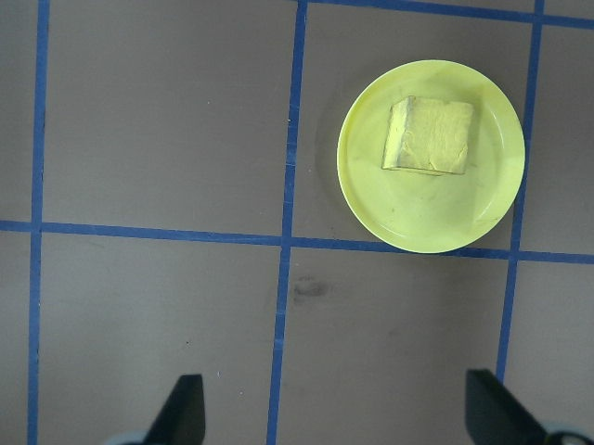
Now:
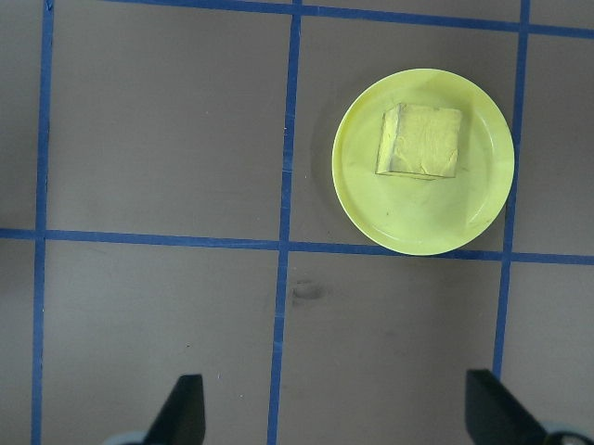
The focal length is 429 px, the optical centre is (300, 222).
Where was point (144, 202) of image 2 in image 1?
[143, 195]
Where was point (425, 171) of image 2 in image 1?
[434, 166]
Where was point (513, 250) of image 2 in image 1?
[521, 249]
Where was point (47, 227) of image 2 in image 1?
[43, 219]
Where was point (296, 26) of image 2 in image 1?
[302, 14]
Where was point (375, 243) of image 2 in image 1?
[379, 240]
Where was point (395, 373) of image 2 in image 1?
[398, 372]
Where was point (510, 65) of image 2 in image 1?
[522, 57]
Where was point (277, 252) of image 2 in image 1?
[278, 248]
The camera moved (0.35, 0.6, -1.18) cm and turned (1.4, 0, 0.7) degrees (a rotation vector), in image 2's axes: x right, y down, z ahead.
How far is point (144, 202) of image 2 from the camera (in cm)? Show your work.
Match in image 1: (143, 195)
Lens distortion: small
Corrected for the turn = (143, 195) rotated by (-1.4, 0, -0.7) degrees = (143, 207)
Disparity in y = 207 − 202 = 5 px, too small to triangulate
Estimated depth ≈ 43.4 cm
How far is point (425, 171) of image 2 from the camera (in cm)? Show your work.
Match in image 1: (434, 166)
Lens distortion: small
Corrected for the turn = (434, 166) rotated by (-1.4, 0, -0.7) degrees = (433, 175)
Disparity in x = 433 − 425 = 8 px, too small to triangulate
Estimated depth ≈ 38.6 cm
